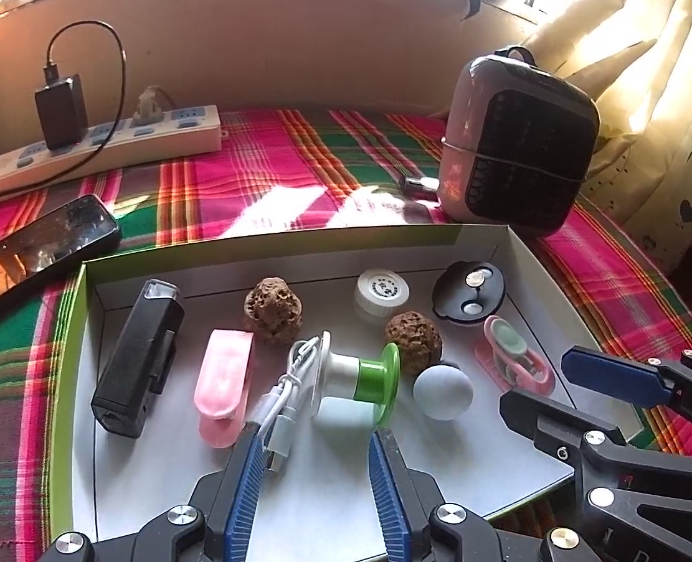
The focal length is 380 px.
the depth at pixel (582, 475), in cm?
8.7 centimetres.
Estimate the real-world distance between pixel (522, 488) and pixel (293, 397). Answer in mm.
110 millimetres.
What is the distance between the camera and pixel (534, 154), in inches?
9.3 inches.
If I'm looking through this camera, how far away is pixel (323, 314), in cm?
19.1 centimetres.
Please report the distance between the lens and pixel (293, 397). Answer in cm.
14.5 centimetres.
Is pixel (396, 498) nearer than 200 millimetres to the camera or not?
Yep.
